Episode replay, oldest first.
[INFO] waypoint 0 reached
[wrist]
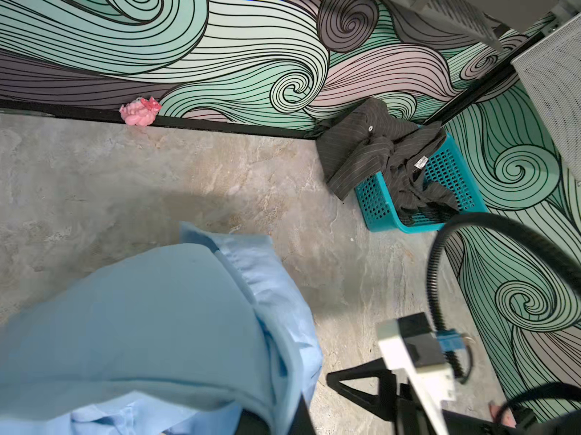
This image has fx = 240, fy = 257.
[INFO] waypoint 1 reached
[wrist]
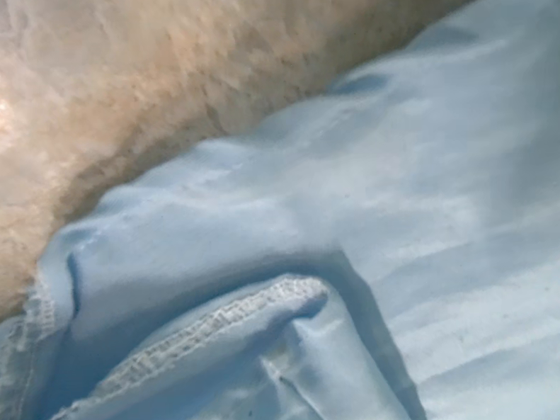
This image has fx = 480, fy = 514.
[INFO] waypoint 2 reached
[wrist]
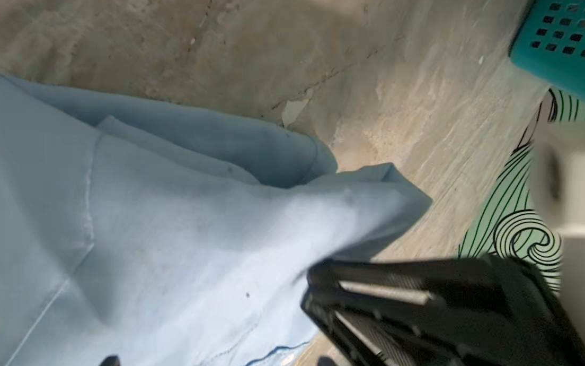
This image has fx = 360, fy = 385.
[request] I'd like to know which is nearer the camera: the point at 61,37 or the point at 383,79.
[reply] the point at 61,37
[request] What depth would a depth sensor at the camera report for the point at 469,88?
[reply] 384 mm
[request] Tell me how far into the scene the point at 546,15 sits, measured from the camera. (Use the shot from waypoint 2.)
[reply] 384 mm
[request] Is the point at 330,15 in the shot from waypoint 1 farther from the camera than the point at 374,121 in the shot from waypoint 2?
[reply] no
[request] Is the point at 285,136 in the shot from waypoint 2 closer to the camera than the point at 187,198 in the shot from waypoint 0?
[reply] yes
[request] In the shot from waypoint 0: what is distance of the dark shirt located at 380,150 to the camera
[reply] 523 mm
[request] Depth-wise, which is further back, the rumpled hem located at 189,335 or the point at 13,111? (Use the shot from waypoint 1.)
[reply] the rumpled hem located at 189,335
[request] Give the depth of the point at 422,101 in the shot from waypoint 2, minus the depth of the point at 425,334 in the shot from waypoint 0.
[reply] 120 mm
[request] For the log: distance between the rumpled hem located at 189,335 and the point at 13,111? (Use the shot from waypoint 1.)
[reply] 61 mm
